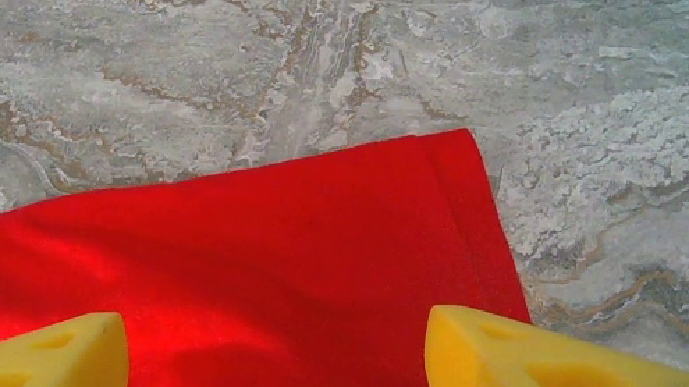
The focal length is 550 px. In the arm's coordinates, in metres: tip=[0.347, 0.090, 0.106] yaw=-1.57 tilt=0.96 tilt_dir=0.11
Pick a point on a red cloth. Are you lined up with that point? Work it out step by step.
Red cloth: at (276, 288)
Going straight down, the gripper lands at: (321, 375)
Gap right in the image ≈ -0.013 m
Gap up in the image ≈ 0.027 m
Image right, in the arm's axes = (cos(yaw), sin(yaw)) = (cos(-1.57), sin(-1.57)) = (0.001, -1.000)
Image up, in the arm's axes = (-sin(yaw), cos(yaw)) = (1.000, 0.001)
Move = gap right * image right + gap up * image up = -0.013 * (0.001, -1.000) + 0.027 * (1.000, 0.001) = (0.027, 0.013) m
Goal = tip + move = (0.347, 0.090) + (0.027, 0.013) = (0.374, 0.103) m
Length of the move = sqrt(0.027^2 + 0.013^2) = 0.030 m
Lined up (within 0.02 m)? 0.030 >= 0.02, so no
